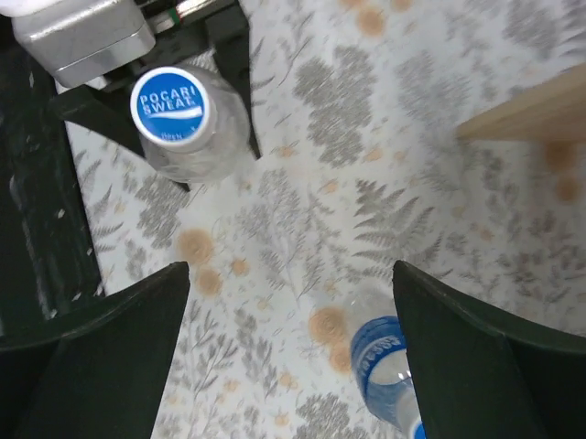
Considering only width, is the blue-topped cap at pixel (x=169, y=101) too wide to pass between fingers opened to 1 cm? yes
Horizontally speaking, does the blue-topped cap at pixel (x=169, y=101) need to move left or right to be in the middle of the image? right
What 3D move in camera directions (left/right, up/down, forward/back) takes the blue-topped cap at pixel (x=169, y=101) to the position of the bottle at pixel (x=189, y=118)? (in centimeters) 0.7 right, 0.6 down, 0.2 forward
